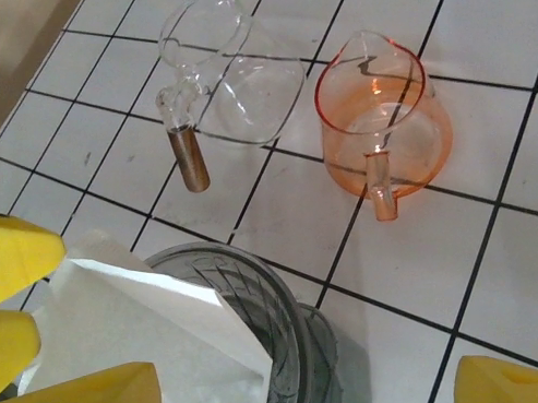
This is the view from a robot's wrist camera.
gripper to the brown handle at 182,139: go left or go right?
Left
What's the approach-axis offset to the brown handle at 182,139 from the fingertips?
26.3 centimeters
